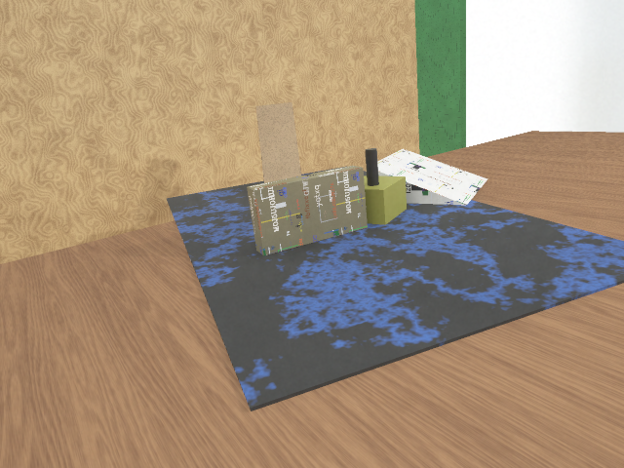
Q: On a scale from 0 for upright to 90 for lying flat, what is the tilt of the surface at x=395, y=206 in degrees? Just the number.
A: 0
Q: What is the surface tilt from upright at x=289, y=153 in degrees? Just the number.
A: 31
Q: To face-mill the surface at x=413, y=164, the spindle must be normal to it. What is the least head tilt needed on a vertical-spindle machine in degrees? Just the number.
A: 21
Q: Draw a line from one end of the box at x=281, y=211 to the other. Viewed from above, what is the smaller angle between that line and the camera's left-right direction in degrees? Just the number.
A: 27
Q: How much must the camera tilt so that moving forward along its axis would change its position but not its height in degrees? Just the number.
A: 18
